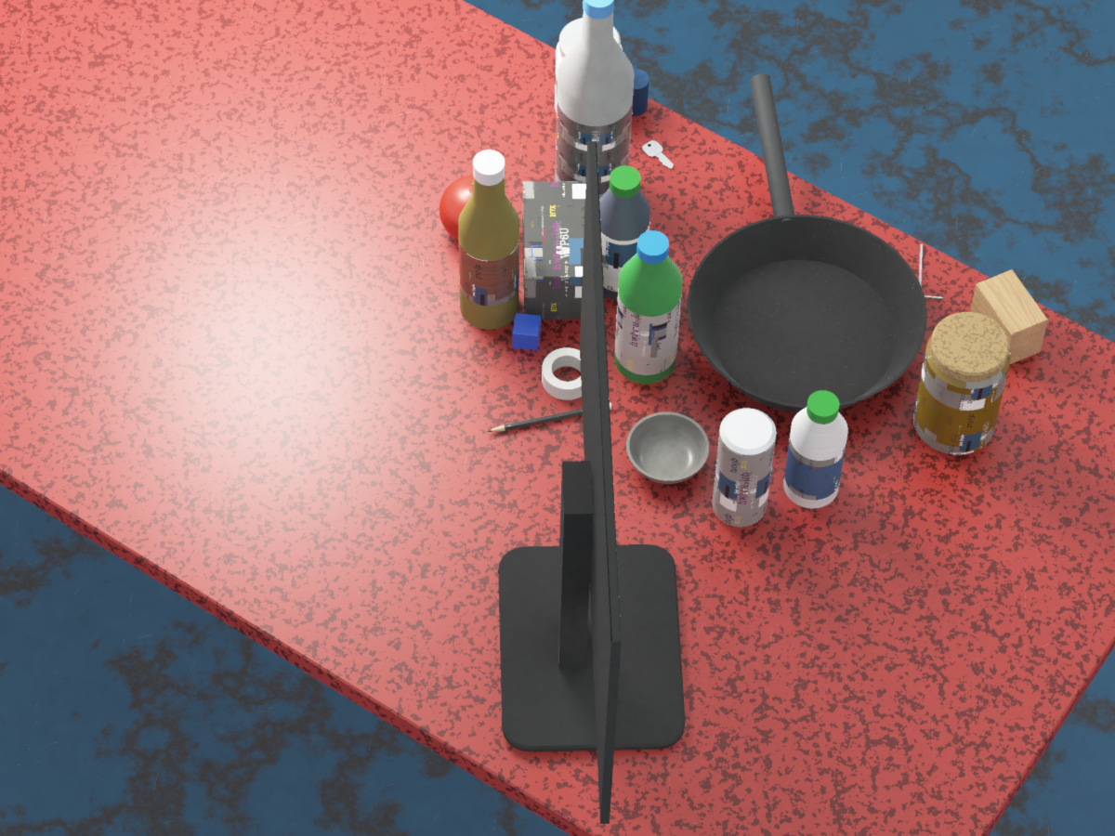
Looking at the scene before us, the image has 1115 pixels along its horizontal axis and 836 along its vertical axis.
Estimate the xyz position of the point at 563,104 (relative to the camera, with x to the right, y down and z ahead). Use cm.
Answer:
(0.6, -31.2, 315.8)

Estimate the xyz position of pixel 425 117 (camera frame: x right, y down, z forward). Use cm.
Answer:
(-14.0, -31.8, 335.6)

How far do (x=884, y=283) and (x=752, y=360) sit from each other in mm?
164

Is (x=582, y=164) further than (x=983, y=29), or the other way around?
(x=983, y=29)

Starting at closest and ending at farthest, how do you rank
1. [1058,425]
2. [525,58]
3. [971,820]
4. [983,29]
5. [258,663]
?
1. [971,820]
2. [1058,425]
3. [525,58]
4. [258,663]
5. [983,29]

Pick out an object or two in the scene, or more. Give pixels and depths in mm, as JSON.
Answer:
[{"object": "can", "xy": [743, 467], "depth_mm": 2983}, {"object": "jar", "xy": [962, 383], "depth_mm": 3024}]

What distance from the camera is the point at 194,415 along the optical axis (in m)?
3.136

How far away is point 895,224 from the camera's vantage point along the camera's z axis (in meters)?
4.304

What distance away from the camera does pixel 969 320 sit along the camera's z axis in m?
3.045

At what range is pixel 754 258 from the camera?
3.240 metres

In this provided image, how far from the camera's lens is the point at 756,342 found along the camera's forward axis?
3193mm

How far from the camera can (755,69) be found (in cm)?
445.5

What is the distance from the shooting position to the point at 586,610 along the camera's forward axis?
288.2cm

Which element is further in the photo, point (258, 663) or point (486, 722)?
point (258, 663)

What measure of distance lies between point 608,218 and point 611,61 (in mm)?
154

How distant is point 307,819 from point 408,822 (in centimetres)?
12.1

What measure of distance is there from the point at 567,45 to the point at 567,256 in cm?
24.7

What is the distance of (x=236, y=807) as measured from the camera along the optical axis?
379.0 cm
